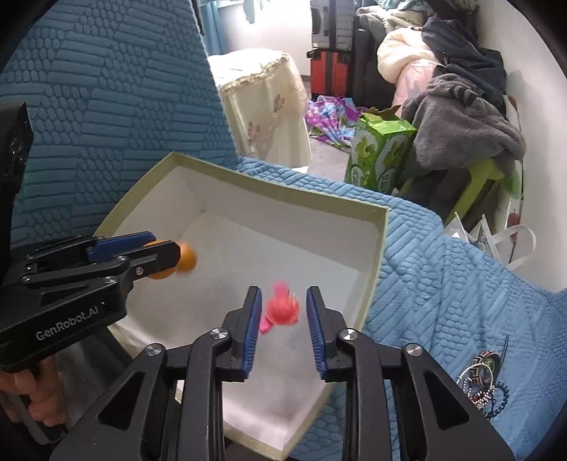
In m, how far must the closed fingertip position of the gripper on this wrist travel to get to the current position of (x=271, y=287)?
0.11

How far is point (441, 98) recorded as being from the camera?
0.38 meters

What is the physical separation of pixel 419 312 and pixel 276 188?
0.20 metres

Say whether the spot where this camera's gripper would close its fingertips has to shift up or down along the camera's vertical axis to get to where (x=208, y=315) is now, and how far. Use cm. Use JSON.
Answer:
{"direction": "down", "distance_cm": 5.1}

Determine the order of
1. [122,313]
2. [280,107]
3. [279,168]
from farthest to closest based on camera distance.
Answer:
[280,107], [279,168], [122,313]

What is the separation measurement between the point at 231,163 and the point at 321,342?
333mm

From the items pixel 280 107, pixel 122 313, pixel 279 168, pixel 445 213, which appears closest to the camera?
pixel 122 313

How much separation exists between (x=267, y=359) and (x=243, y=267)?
10.7 centimetres

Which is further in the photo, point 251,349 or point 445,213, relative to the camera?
point 445,213

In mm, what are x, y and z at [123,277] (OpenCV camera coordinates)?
(-77, 20, 85)

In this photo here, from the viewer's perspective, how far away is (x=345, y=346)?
71 mm

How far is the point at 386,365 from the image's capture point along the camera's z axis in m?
0.06

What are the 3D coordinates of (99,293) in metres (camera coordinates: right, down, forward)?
(-0.072, 0.022, 0.061)

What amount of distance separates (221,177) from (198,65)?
177 mm

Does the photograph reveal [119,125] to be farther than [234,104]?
No

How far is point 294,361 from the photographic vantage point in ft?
0.61

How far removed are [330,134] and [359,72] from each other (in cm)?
46.6

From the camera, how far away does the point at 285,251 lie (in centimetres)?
25.4

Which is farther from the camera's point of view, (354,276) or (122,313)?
(354,276)

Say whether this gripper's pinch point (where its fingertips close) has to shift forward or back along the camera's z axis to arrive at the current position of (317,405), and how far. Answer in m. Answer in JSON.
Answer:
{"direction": "back", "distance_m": 0.038}

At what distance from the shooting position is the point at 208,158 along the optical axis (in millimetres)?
296

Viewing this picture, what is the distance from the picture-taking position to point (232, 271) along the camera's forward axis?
0.815 feet

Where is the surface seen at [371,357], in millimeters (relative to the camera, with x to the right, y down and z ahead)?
(31, 41, 61)

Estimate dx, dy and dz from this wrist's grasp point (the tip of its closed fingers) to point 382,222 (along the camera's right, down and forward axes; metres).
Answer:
(0.072, -0.047, 0.015)

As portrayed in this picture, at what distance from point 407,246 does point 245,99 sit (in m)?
0.40

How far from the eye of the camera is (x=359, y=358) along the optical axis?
0.06 meters

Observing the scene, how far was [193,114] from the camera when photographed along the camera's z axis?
24.1 cm
